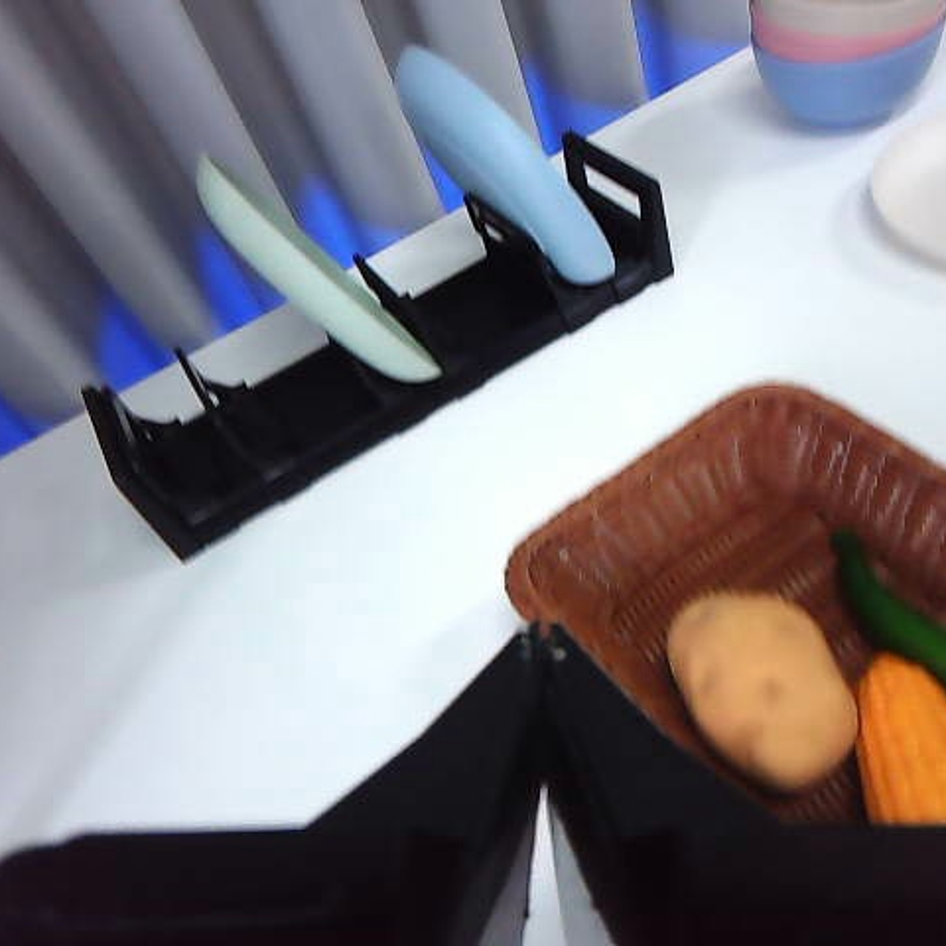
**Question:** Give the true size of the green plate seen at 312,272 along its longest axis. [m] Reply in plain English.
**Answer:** Estimated 0.178m.

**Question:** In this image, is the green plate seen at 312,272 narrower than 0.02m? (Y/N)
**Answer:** N

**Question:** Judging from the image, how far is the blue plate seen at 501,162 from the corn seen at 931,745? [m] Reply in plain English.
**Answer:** Roughly 0.387m in a straight line.

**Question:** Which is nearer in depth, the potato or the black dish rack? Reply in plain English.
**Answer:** The potato.

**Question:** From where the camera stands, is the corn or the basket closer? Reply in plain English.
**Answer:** The corn is the nearer one.

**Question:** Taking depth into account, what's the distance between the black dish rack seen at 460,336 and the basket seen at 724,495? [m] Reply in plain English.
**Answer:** ~0.251m

